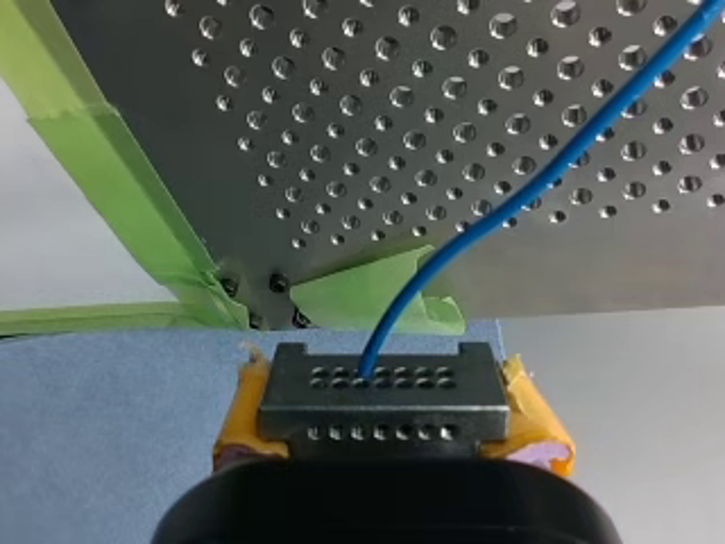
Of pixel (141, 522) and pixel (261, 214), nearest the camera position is pixel (261, 214).
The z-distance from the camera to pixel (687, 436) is fifty-four centimetres.
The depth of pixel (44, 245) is thirty-seven centimetres.
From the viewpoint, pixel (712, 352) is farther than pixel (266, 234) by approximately fifteen centimetres.
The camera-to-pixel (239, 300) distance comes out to thirty-eight centimetres.
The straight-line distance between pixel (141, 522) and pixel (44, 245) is twenty-eight centimetres.
